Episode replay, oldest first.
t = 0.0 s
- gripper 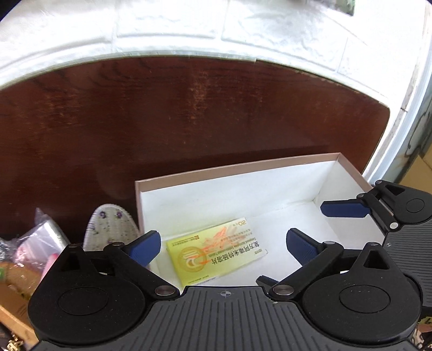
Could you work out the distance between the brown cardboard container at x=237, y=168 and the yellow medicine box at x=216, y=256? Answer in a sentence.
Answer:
The distance of the brown cardboard container at x=237, y=168 from the yellow medicine box at x=216, y=256 is about 11.5 cm.
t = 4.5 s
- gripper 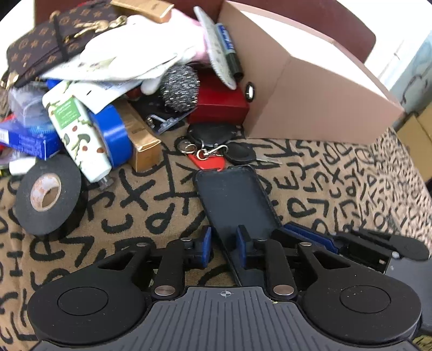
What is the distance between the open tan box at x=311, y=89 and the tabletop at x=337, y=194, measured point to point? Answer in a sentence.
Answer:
The vector from the open tan box at x=311, y=89 to the tabletop at x=337, y=194 has a length of 14.0 cm.
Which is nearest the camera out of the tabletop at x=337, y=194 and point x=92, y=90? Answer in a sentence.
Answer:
Of point x=92, y=90 and the tabletop at x=337, y=194, the one nearer the lens is point x=92, y=90.
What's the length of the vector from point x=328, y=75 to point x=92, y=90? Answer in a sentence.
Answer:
Measured in 3D, the distance from point x=328, y=75 to point x=92, y=90 is 22.7 cm.
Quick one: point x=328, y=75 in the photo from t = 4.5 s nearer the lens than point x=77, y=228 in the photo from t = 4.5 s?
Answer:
no
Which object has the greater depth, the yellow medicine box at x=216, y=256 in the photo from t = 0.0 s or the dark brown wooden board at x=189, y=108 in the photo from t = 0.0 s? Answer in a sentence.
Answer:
Between the yellow medicine box at x=216, y=256 in the photo from t = 0.0 s and the dark brown wooden board at x=189, y=108 in the photo from t = 0.0 s, the greater distance from the camera belongs to the yellow medicine box.
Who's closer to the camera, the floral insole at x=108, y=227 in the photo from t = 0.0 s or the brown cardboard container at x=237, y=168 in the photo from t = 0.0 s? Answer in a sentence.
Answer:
Comparing the floral insole at x=108, y=227 in the photo from t = 0.0 s with the brown cardboard container at x=237, y=168 in the photo from t = 0.0 s, the nearer to the camera is the floral insole.
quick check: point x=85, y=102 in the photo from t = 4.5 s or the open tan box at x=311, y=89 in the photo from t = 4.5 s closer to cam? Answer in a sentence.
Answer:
Of point x=85, y=102 in the photo from t = 4.5 s and the open tan box at x=311, y=89 in the photo from t = 4.5 s, the one in front from the camera's view is point x=85, y=102 in the photo from t = 4.5 s.
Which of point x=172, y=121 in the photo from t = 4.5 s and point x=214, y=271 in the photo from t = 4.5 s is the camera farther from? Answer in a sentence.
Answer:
Of point x=172, y=121 in the photo from t = 4.5 s and point x=214, y=271 in the photo from t = 4.5 s, the one sitting further away is point x=172, y=121 in the photo from t = 4.5 s.
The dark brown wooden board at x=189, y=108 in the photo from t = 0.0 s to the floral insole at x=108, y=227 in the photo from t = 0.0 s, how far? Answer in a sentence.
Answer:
The real-world distance between the dark brown wooden board at x=189, y=108 in the photo from t = 0.0 s and the floral insole at x=108, y=227 in the photo from t = 0.0 s is approximately 14.0 cm.
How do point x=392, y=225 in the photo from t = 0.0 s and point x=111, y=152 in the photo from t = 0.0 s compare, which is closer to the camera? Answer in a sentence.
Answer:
Between point x=392, y=225 in the photo from t = 0.0 s and point x=111, y=152 in the photo from t = 0.0 s, the one closer to the camera is point x=392, y=225 in the photo from t = 0.0 s.
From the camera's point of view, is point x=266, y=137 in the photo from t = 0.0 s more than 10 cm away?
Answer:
yes
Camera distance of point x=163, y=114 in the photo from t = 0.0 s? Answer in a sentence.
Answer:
Point x=163, y=114 in the photo from t = 0.0 s has a depth from the camera of 16.5 cm.
